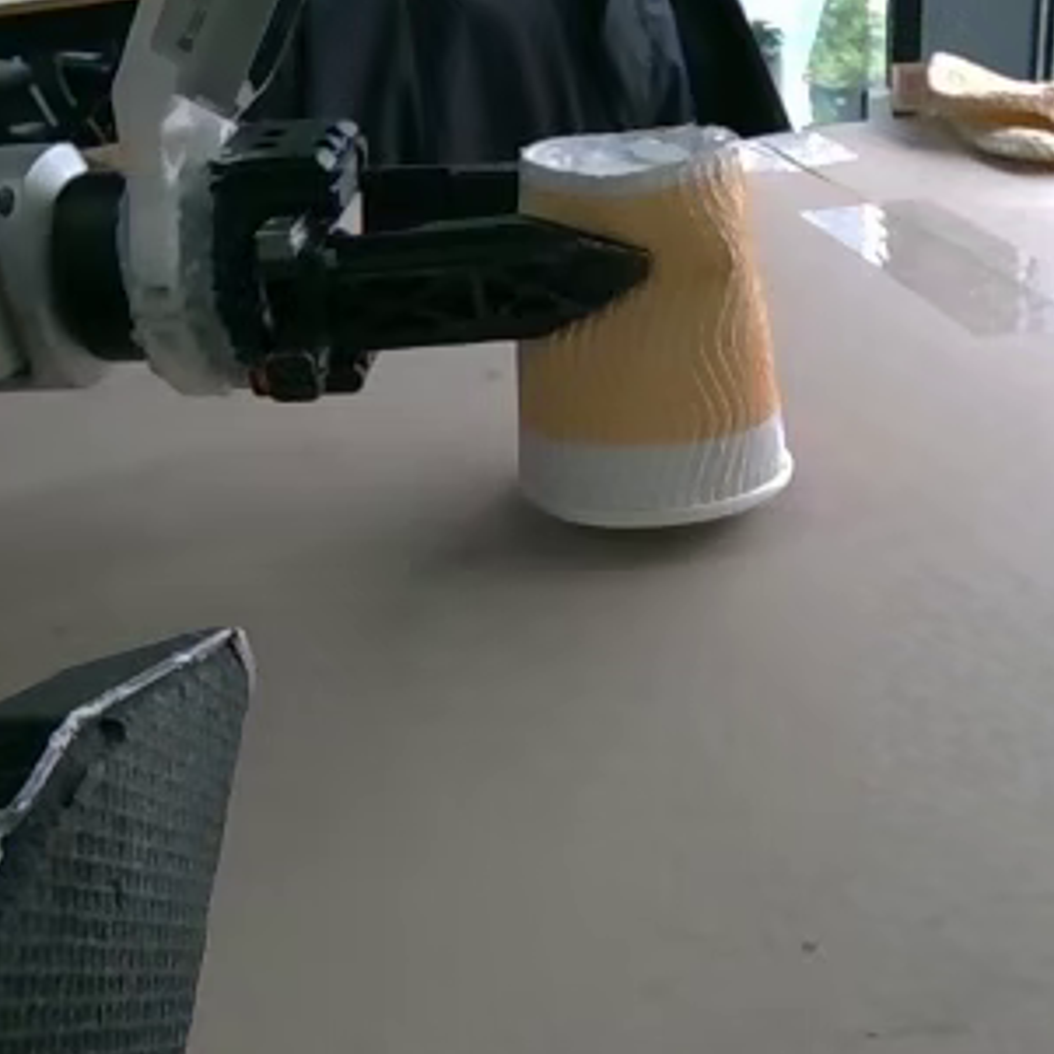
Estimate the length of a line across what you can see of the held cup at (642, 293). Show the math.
Real size ≈ 10.3 cm
Endpoints: (630, 131), (660, 525)
Size in pixels = √((660 − 630)² + (525 − 131)²) = 395 px
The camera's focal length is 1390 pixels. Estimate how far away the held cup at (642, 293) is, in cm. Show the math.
Depth = focal length × real size ÷ size in pixels = 1390 × 10.3 ÷ 395 = 36.2 cm
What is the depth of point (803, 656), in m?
0.322
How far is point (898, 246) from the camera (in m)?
0.581
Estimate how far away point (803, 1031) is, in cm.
22.8
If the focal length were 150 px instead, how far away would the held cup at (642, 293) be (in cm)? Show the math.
Depth = focal length × real size ÷ size in pixels = 150 × 10.3 ÷ 395 = 3.9 cm
